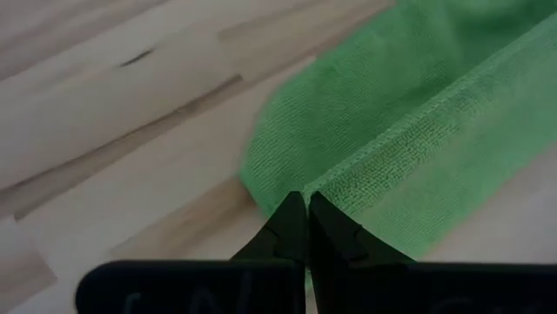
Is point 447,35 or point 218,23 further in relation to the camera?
point 447,35

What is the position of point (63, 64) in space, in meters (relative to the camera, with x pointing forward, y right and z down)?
(0.162, -0.126, -0.055)

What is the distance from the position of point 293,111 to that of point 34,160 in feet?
0.510

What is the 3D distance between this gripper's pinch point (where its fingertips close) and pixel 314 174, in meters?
0.077

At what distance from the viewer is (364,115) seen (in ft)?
0.617

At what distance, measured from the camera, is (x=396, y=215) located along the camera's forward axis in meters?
0.188

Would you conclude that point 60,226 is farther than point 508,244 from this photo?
No

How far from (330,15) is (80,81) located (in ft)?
0.523

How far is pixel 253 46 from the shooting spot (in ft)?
0.583

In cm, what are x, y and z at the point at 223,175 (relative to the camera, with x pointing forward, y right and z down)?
(17.8, -3.6, 1.0)

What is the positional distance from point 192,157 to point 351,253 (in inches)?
5.30

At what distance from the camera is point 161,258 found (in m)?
0.179

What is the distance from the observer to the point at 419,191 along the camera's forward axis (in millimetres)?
189

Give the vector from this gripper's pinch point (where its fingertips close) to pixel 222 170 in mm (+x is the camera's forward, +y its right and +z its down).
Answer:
(68, -47, -12)

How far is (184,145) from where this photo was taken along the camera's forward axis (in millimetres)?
174

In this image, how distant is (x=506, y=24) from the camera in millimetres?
200

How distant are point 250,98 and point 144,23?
7.7 cm

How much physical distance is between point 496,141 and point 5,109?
31.3cm

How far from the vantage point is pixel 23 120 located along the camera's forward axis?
6.28 inches

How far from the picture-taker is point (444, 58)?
0.639 feet

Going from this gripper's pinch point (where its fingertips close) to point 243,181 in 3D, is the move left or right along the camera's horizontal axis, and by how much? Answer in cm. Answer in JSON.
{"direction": "left", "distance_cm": 3.4}

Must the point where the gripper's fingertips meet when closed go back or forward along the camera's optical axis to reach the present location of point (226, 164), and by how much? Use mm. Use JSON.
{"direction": "forward", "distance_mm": 68}

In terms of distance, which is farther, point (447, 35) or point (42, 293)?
point (447, 35)

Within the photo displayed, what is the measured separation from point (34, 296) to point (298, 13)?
23.5 centimetres

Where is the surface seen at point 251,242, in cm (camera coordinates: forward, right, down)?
(6.7, -0.7, 2.0)
